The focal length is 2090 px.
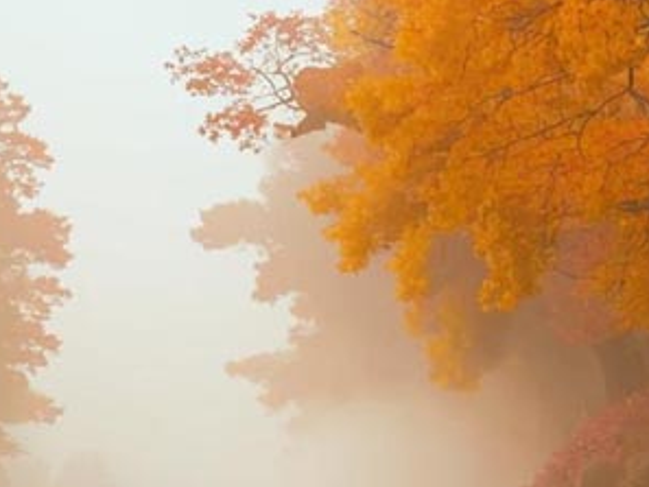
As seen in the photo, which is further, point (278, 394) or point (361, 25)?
point (278, 394)

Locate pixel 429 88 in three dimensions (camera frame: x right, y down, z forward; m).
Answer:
(0.93, -1.38, 18.79)

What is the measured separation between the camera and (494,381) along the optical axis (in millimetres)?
55430

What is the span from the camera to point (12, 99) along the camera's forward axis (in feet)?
190

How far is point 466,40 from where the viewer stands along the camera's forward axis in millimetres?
17845

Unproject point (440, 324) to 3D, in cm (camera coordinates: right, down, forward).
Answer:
(226, 158, 4082)

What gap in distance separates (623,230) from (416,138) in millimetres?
7413

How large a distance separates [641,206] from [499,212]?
5223 mm

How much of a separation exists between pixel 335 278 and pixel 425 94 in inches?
1575

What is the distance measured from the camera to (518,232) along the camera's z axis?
20.0 metres

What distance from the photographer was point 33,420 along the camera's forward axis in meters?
65.4

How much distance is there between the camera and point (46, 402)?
65.5 meters

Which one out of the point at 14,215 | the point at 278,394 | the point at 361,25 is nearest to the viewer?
the point at 361,25

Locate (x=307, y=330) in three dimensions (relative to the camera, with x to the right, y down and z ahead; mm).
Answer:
(-592, 2965, 70811)

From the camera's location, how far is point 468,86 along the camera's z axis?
18379 mm

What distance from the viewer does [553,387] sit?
158ft

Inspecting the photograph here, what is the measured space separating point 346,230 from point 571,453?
14.9 meters

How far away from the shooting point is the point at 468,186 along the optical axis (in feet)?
63.2

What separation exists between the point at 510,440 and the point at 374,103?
38559mm

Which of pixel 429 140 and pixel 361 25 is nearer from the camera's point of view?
pixel 429 140

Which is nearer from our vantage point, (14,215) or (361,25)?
(361,25)

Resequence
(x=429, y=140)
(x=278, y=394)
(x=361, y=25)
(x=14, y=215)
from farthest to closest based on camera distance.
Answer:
1. (x=278, y=394)
2. (x=14, y=215)
3. (x=361, y=25)
4. (x=429, y=140)

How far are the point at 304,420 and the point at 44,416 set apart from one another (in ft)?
36.9
